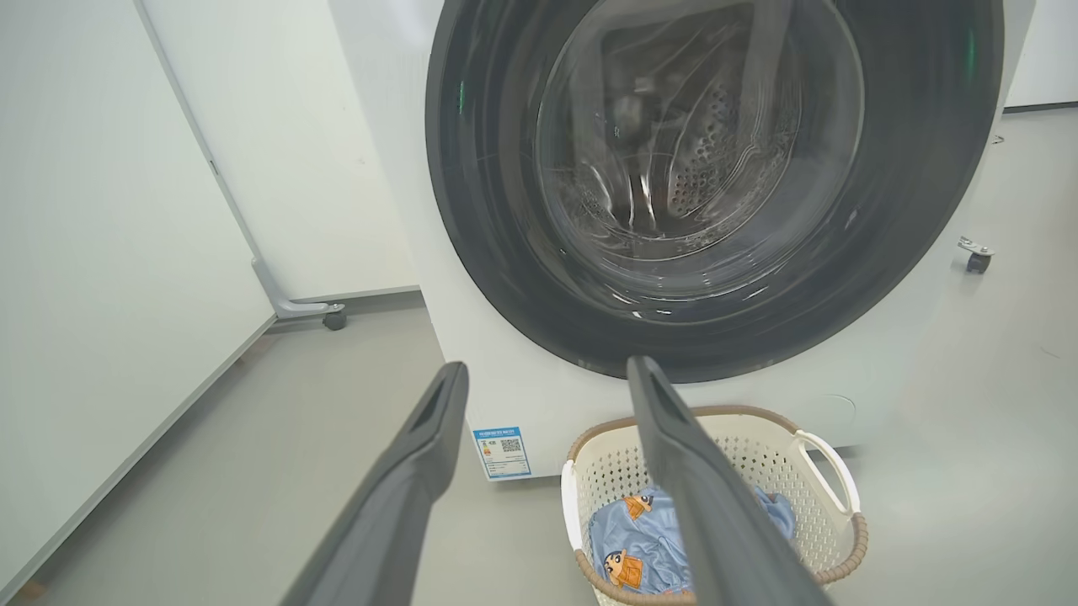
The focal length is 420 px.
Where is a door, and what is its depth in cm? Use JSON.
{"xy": [489, 279], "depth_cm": 42.3}
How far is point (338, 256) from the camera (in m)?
1.054
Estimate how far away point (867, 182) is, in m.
0.369
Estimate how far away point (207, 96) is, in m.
0.863
